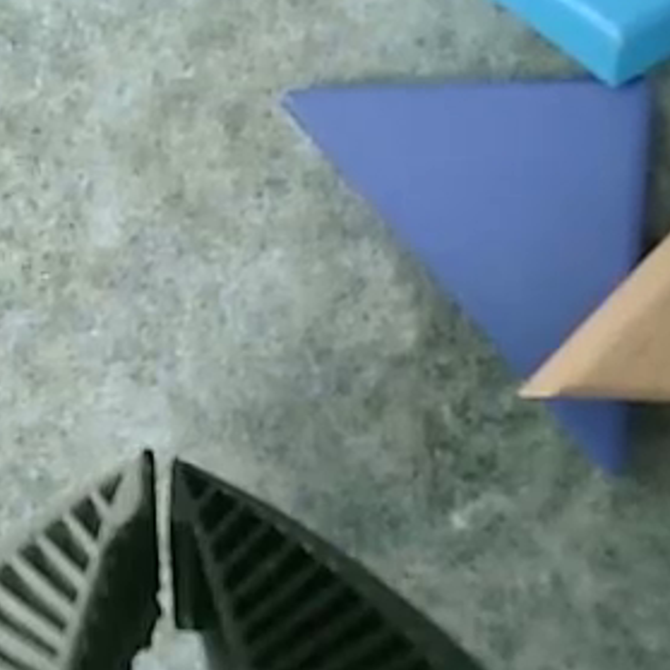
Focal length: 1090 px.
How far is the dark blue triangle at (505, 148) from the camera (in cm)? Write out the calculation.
Real size ≈ 2.7 cm
Opposite edges: (402, 240), (584, 80)
Apparent size = √((584 - 402)² + (240 - 80)²) = 242 px
Depth = focal length · real size / apparent size = 1090 · 2.7 / 242 = 12.2 cm
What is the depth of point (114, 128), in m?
0.14
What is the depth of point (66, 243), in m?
0.15
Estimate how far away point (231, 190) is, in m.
0.14
